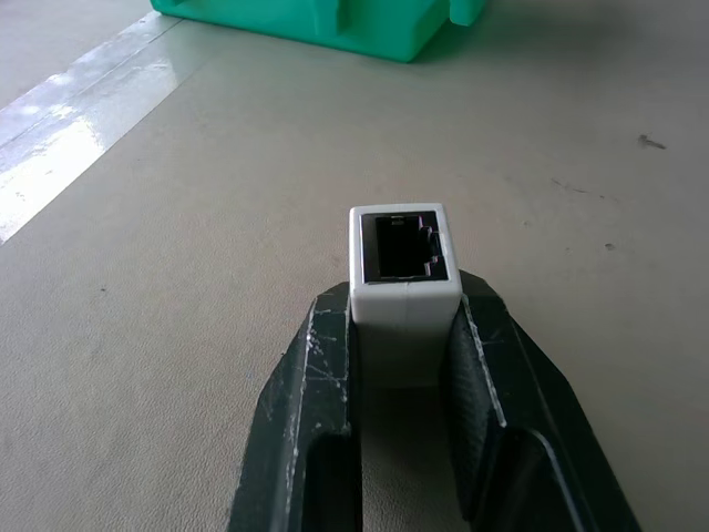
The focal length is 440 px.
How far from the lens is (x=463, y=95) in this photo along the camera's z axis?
0.17m

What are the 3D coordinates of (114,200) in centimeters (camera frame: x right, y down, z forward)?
(-7.6, -2.1, 13.7)

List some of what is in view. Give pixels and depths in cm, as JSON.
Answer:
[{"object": "white coupler", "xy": [400, 267], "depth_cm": 8.8}]

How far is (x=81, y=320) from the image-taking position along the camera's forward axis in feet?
0.35

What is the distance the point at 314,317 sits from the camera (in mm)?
74

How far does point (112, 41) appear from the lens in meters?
0.21

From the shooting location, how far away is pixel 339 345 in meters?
0.07

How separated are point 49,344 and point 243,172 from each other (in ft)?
0.24

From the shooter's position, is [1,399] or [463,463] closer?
[463,463]

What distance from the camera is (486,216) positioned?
127 millimetres

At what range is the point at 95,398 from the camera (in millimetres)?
93

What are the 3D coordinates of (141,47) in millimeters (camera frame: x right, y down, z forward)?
(-100, -104, 203)

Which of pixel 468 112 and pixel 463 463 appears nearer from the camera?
pixel 463 463

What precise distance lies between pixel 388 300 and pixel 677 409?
0.07 m

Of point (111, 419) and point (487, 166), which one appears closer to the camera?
point (111, 419)

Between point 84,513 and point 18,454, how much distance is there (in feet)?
0.07

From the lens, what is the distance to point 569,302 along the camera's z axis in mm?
108

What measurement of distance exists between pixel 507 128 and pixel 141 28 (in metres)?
0.19
